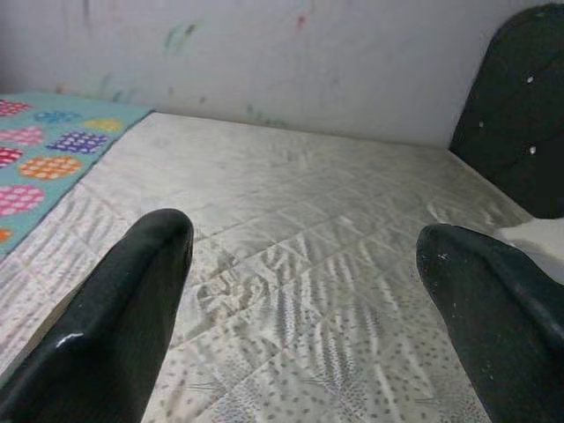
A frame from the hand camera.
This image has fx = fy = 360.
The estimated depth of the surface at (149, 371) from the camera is 7.6 cm.
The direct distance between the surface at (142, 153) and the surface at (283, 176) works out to 39.1 cm.
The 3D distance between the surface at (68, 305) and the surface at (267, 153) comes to 107.8 cm.
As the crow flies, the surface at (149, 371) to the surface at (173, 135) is 114.1 cm.
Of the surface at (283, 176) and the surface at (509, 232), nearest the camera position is the surface at (509, 232).
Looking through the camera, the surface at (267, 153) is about 112.1 cm away.
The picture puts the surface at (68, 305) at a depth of 6.2 cm.
